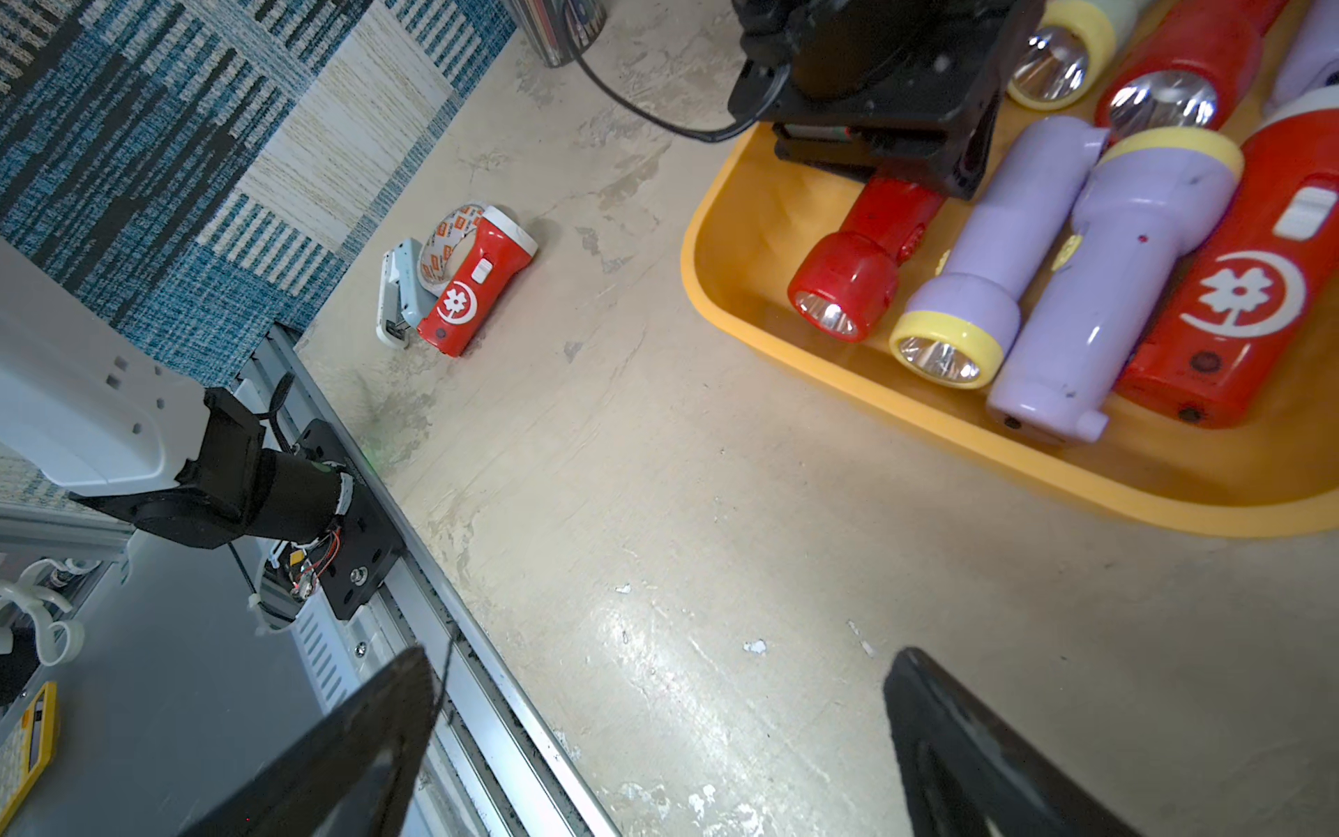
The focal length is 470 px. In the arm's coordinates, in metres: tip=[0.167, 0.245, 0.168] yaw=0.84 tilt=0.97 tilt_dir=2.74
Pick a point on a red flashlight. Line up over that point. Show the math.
Red flashlight: pixel (862, 268)
Where the gripper would land: (803, 663)
Offset right in the image ≈ 0.057 m
Offset up in the image ≈ 0.166 m
Image right, in the arm's axes = (cos(yaw), sin(yaw)) = (cos(0.84), sin(0.84)) = (0.667, 0.745)
Image up, in the arm's axes = (-sin(yaw), cos(yaw)) = (-0.745, 0.667)
Move = offset right × image right + offset up × image up = 0.057 × (0.667, 0.745) + 0.166 × (-0.745, 0.667) = (-0.086, 0.153) m
Goal = tip + move = (0.167, 0.245) + (-0.086, 0.153) = (0.081, 0.398) m
Distance to move = √((-0.086)² + 0.153²) = 0.176 m
Already lined up (within 0.02 m)? 0.176 ≥ 0.02, so no
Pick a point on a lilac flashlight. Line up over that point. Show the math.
Lilac flashlight: pixel (971, 291)
Where the gripper would land: (803, 663)
Offset right in the image ≈ 0.099 m
Offset up in the image ≈ 0.144 m
Image right, in the arm's axes = (cos(yaw), sin(yaw)) = (cos(0.84), sin(0.84)) = (0.667, 0.745)
Image up, in the arm's axes = (-sin(yaw), cos(yaw)) = (-0.745, 0.667)
Move = offset right × image right + offset up × image up = 0.099 × (0.667, 0.745) + 0.144 × (-0.745, 0.667) = (-0.041, 0.170) m
Goal = tip + move = (0.167, 0.245) + (-0.041, 0.170) = (0.126, 0.415) m
Distance to move = √((-0.041)² + 0.170²) = 0.175 m
Already lined up (within 0.02 m)? 0.175 ≥ 0.02, so no
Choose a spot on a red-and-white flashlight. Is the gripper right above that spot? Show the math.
Red-and-white flashlight: pixel (474, 287)
Where the gripper would land: (803, 663)
Offset right in the image ≈ -0.227 m
Offset up in the image ≈ 0.257 m
Image right, in the arm's axes = (cos(yaw), sin(yaw)) = (cos(0.84), sin(0.84)) = (0.667, 0.745)
Image up, in the arm's axes = (-sin(yaw), cos(yaw)) = (-0.745, 0.667)
Move = offset right × image right + offset up × image up = -0.227 × (0.667, 0.745) + 0.257 × (-0.745, 0.667) = (-0.343, 0.002) m
Goal = tip + move = (0.167, 0.245) + (-0.343, 0.002) = (-0.176, 0.247) m
Distance to move = √((-0.343)² + 0.002²) = 0.343 m
Lined up (within 0.02 m)? 0.343 ≥ 0.02, so no
